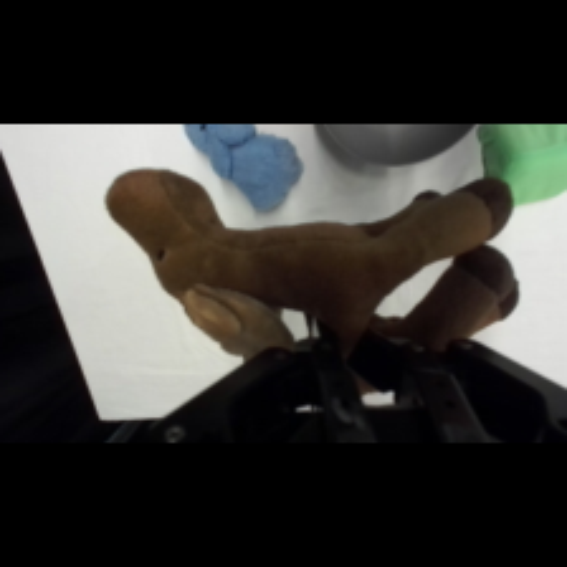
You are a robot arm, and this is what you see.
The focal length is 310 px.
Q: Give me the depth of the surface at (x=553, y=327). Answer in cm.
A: 40 cm
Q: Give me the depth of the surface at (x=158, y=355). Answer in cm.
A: 50 cm
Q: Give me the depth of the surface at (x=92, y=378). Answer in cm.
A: 54 cm
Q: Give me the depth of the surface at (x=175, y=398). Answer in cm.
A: 52 cm
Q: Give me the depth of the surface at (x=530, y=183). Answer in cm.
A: 32 cm
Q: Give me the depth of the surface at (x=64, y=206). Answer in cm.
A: 44 cm
